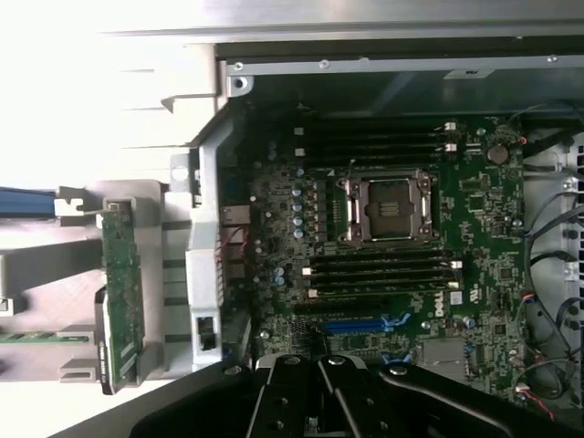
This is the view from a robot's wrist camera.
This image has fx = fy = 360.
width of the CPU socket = 8.4cm
